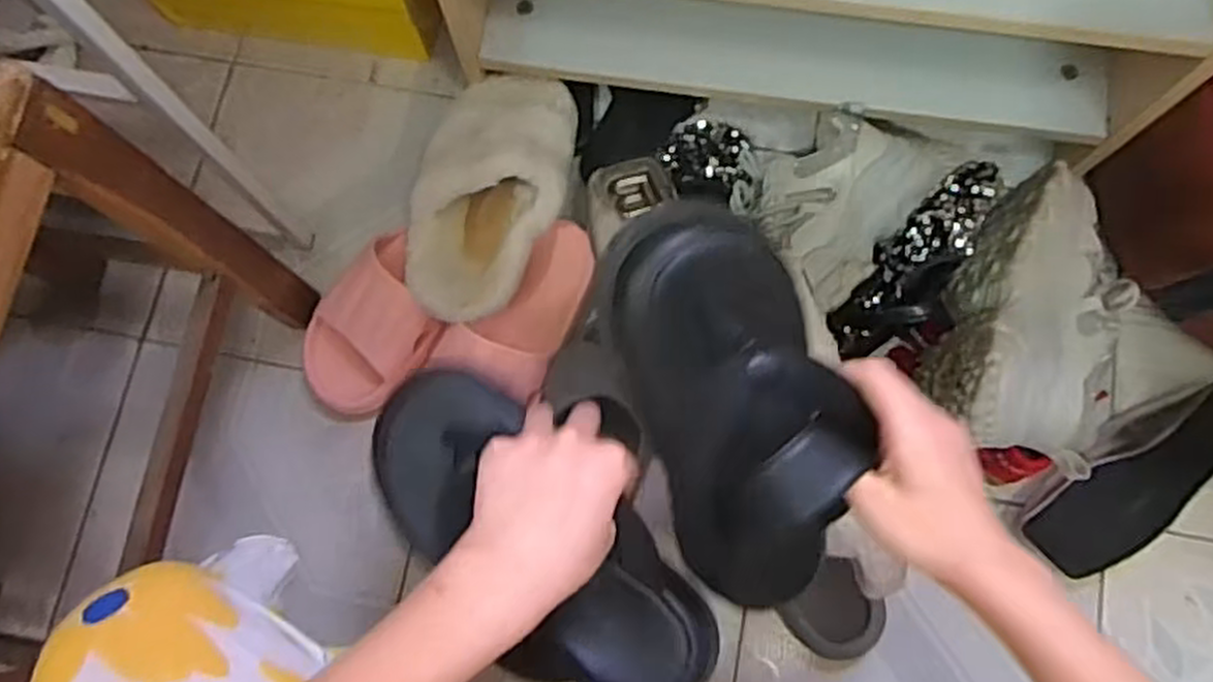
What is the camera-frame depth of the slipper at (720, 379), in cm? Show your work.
Opposite edges: (671, 201), (807, 584)
Physical size parallel to the image plane ≈ 22.0 cm
Apparent size = √((807 − 671)² + (584 − 201)²) = 406 px
Focal length ≈ 830 px
Depth = focal length × physical size ÷ apparent size = 830 × 22.0 ÷ 406 = 45.0 cm
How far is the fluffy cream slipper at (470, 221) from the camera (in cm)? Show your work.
Opposite edges: (526, 77), (450, 322)
Physical size parallel to the image plane ≈ 22.7 cm
Apparent size = √((526 − 450)² + (322 − 77)²) = 257 px
Depth = focal length × physical size ÷ apparent size = 830 × 22.7 ÷ 257 = 73.3 cm
